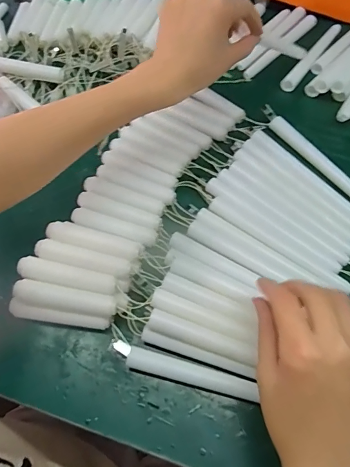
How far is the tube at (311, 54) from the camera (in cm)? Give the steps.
Edge pixels: (340, 25), (282, 91)
Physical size ~ 11.7 cm
Size in the image = sqrt((340 - 282)**2 + (91 - 25)**2) = 88 px
Focal length ~ 380 px
Depth = focal length * physical size / size in the image = 380 * 11.7 / 88 = 50.5 cm
